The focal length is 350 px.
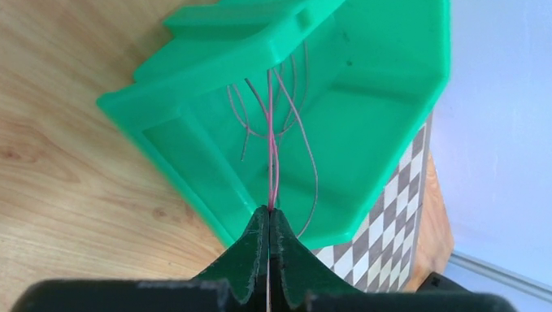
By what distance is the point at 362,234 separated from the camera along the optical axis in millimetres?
336

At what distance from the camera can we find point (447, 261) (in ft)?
2.77

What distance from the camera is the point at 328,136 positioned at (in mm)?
231

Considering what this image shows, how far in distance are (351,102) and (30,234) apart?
19.9 centimetres

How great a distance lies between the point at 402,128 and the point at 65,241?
0.19 m

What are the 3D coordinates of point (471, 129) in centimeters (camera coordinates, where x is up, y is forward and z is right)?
(3.1, 42.6, 23.5)

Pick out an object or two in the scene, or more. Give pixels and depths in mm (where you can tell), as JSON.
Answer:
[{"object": "thin red wire", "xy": [272, 139]}, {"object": "green bin", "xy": [165, 131], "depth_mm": 132}]

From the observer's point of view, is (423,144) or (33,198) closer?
(33,198)

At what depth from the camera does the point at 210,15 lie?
14.2cm

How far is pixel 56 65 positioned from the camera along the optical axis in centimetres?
13.5

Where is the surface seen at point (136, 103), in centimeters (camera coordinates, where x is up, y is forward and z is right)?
(1.8, 12.2, -4.8)

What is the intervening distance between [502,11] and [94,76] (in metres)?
0.29

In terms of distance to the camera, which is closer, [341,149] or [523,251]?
[341,149]

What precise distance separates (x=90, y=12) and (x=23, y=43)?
2.7 cm

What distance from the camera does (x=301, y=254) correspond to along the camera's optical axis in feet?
0.31

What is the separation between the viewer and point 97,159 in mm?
155

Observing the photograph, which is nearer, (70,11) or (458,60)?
(70,11)

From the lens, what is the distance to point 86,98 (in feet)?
0.48
